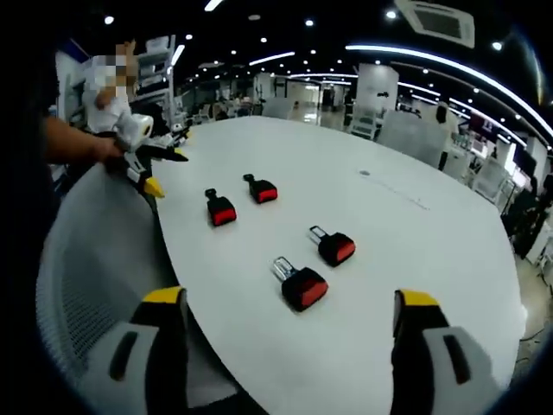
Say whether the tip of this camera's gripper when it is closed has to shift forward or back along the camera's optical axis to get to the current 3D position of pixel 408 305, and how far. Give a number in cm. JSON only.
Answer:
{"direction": "back", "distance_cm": 5.5}

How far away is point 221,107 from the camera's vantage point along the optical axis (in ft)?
15.812

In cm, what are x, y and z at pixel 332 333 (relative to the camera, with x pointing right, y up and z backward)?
(6.1, -15.0, -18.3)

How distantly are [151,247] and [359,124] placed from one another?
11.814 ft

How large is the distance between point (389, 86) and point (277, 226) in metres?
5.681

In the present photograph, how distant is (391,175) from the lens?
1.918ft

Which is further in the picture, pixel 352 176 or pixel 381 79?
pixel 381 79

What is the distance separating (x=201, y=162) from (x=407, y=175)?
0.819 meters

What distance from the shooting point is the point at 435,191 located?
51.8cm

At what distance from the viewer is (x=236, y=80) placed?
16.717 ft

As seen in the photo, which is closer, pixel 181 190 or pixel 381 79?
pixel 181 190

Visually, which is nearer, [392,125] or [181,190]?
[181,190]

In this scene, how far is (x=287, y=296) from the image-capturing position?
0.217 metres

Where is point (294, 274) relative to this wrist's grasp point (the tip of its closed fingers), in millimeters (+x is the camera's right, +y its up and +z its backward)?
(12, -21, -106)

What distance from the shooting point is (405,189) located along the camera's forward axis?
0.500m

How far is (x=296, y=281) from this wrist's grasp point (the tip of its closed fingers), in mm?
98

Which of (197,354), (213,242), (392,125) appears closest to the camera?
(197,354)

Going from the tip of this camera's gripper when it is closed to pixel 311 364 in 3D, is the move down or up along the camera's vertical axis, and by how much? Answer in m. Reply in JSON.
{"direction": "down", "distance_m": 0.111}

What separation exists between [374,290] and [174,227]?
1.261 feet

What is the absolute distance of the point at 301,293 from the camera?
20.3 centimetres

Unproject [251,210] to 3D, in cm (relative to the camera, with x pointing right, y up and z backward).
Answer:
(-6.6, 0.2, -38.6)

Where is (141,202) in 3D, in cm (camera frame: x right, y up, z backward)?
(-33.6, 2.1, -34.1)

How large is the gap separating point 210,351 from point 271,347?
78 mm

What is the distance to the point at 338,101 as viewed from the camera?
4957mm

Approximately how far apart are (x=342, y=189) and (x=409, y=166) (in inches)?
20.97

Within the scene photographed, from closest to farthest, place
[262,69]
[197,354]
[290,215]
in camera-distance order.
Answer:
[197,354]
[290,215]
[262,69]

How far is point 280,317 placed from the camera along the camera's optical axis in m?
0.203
